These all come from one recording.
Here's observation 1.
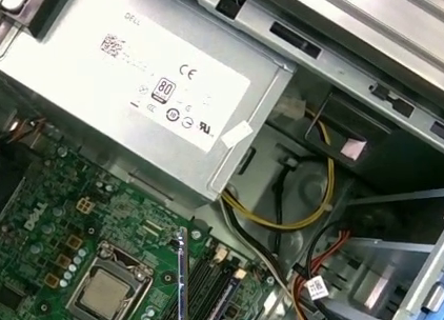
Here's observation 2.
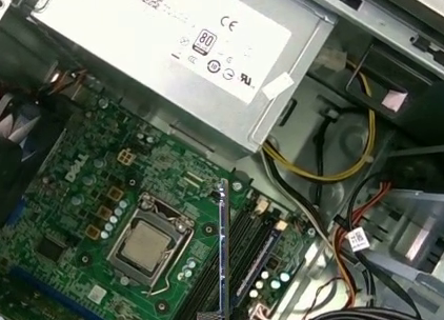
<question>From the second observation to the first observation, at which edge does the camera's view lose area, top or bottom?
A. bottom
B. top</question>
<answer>A</answer>
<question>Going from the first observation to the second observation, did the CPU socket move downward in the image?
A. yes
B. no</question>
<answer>B</answer>
